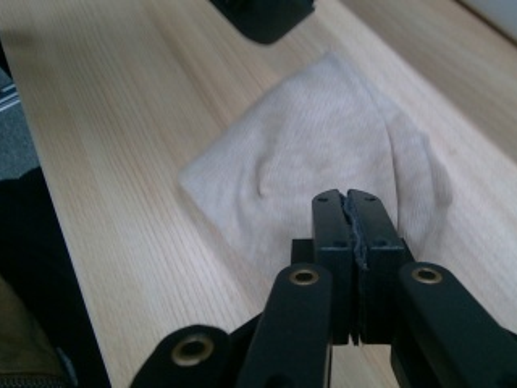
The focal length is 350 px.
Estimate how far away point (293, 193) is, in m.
0.130
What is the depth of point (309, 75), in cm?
17.2
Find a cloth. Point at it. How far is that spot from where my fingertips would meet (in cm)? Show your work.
Where the fingertips would meet: at (340, 214), depth ≈ 11.2 cm
Cloth: at (323, 136), depth ≈ 14.9 cm
Forward = object depth − fingertip depth = 14.9 − 11.2 = 3.7 cm
Right of the fingertips ≈ -0.4 cm
Down from the fingertips ≈ -3.1 cm
Straight-line distance = √(forward² + right² + down²) = √(3.7² + (-0.4)² + (-3.1)²) = 4.8 cm
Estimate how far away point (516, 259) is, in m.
0.128
